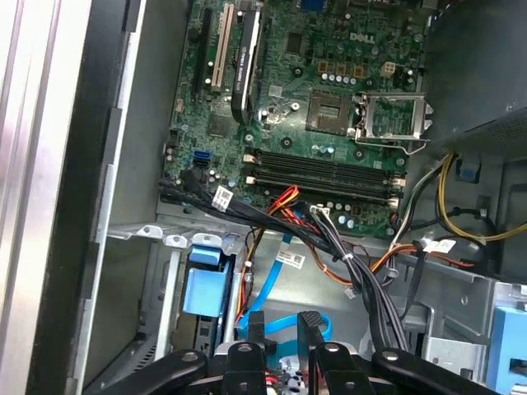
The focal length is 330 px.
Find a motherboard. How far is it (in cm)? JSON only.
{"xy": [284, 77], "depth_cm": 33.8}
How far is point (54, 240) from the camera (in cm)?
17.6
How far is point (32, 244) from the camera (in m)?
0.352
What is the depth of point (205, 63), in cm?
33.2
